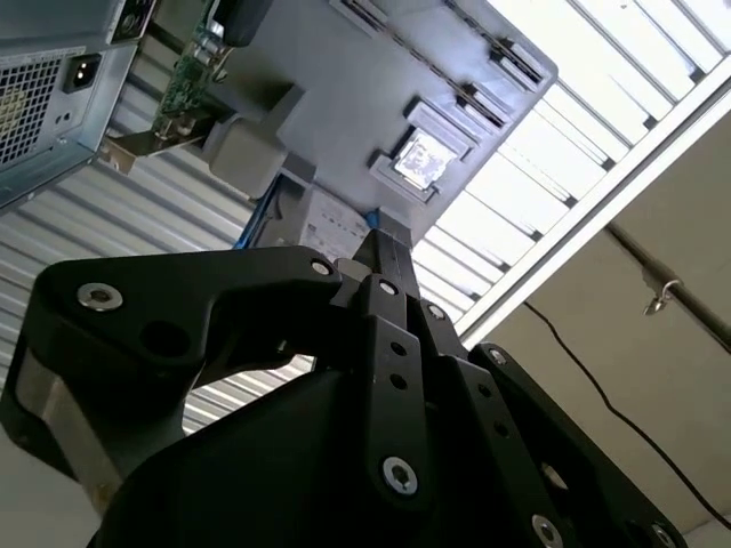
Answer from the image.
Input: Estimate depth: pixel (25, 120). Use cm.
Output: Looks like 26.1 centimeters.
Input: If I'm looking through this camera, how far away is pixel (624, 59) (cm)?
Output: Around 31.9 centimeters.
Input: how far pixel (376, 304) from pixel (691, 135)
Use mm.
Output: roughly 365 millimeters
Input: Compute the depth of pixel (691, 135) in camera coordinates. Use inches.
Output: Roughly 13.7 inches.
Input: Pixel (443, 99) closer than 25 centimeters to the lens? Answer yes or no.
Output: No
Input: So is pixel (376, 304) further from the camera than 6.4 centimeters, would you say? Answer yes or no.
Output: Yes
